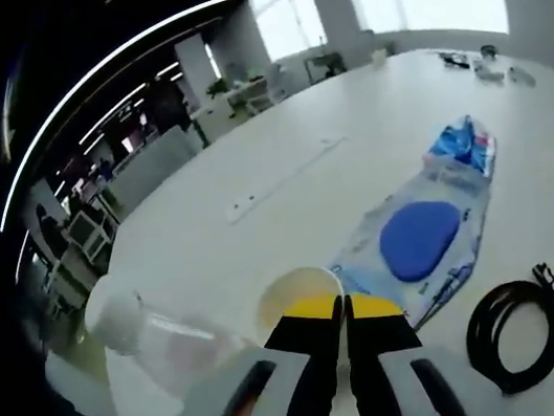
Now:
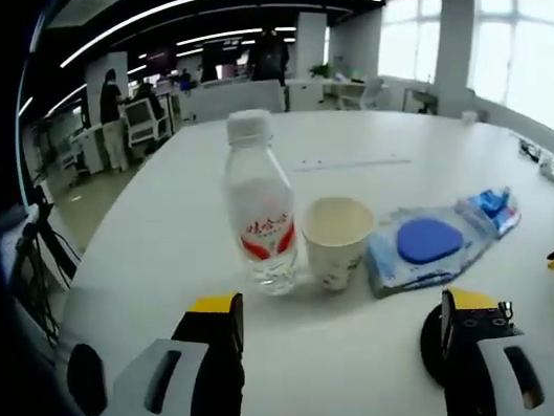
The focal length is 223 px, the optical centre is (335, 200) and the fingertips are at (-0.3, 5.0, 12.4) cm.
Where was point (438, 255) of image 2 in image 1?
[441, 250]
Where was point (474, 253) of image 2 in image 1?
[478, 221]
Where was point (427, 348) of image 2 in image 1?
[484, 368]
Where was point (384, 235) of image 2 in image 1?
[368, 262]
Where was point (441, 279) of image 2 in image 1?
[459, 281]
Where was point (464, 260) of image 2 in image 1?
[472, 239]
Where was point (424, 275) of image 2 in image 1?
[439, 288]
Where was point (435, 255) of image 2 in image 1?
[437, 252]
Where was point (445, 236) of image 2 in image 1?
[436, 218]
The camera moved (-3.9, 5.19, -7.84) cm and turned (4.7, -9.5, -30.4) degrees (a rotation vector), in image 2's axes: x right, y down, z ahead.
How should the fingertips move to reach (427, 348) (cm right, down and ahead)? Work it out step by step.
In image 1: (484, 368)
Lens distortion: too large to triangulate
Estimated depth ≈ 15.9 cm
Right of the camera ≈ 8.5 cm
Down from the camera ≈ 13.6 cm
From the fingertips = (right, down, depth) − fingertips = (8.5, 13.6, 15.9) − (-0.3, 5.0, 12.4) = (8.8, 8.6, 3.5) cm
Would closing now pinch that exact spot? no
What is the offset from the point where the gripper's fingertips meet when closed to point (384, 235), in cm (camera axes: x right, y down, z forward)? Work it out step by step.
In image 1: (368, 262)
Lens distortion: small
Corrected for the turn = (368, 262) rotated by (-4.7, 9.5, 30.4) degrees = (363, 302)
Disparity in y = 302 − 235 = 67 px
Pixels from centre = 302 − 200 = 102 px
Depth = (focal length × move down − pixels from centre × move ahead) ÷ disparity = (223 × 5.19 − 102 × (-7.84)) ÷ 67 = (1157.37 − (-799.68)) ÷ 67 = 1957.05 ÷ 67 = 29.2 cm
Right of the camera ≈ 6.6 cm
Down from the camera ≈ 4.7 cm
From the fingertips = (right, down, depth) − fingertips = (6.6, 4.7, 29.2) − (-0.3, 5.0, 12.4) = (6.9, -0.3, 16.8) cm
Would closing now pinch that exact spot? no
